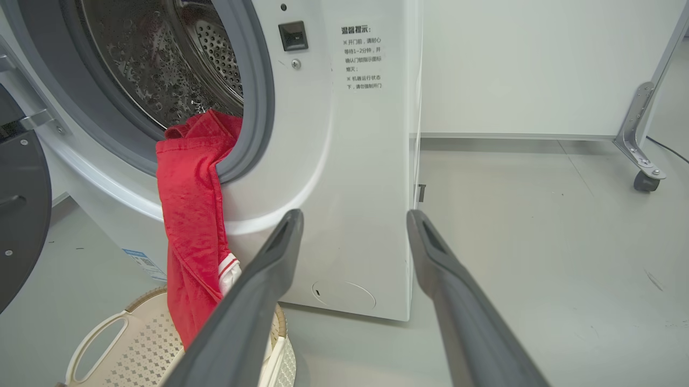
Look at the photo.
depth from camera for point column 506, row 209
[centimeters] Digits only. 62.8
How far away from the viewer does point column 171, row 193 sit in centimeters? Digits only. 31.6
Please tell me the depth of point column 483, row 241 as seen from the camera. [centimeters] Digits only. 56.5
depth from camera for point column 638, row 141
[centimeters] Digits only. 65.5
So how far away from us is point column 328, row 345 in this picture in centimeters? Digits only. 44.3
